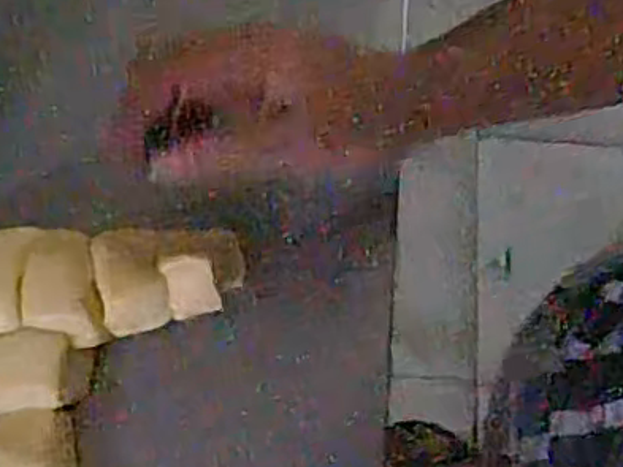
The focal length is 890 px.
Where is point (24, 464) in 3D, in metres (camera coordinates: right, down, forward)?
(-0.126, 0.102, 0.387)

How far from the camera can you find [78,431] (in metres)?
0.400

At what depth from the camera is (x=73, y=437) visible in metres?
0.398

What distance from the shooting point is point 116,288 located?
39.5 centimetres

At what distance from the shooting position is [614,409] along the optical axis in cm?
34.2

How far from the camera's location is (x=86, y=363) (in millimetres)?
406

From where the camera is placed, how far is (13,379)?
0.396 m

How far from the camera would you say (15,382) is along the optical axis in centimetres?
39.6

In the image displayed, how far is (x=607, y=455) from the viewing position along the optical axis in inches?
13.48

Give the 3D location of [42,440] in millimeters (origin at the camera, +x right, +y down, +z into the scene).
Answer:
(-120, 93, 393)

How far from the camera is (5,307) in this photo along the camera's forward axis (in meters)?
0.399
